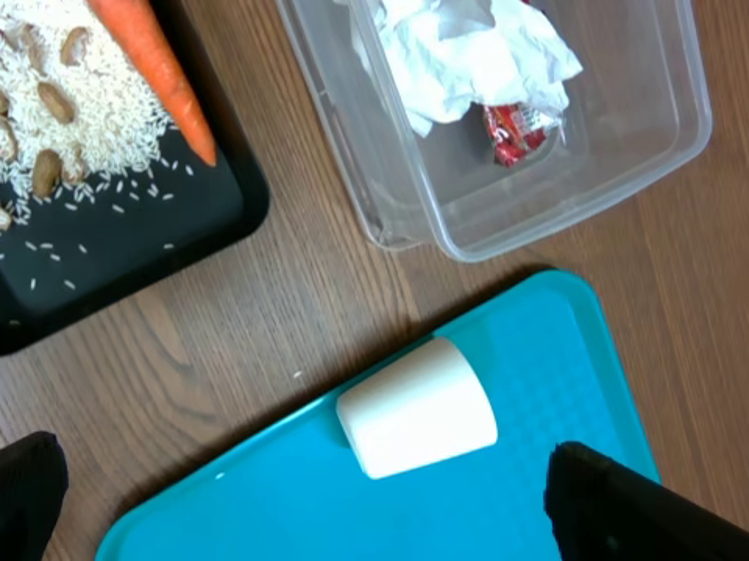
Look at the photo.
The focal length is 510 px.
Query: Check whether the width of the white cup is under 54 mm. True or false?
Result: false
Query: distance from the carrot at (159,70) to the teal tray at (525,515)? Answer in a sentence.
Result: That's roughly 429 mm.
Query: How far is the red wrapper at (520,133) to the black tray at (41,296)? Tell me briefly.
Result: Approximately 327 mm.
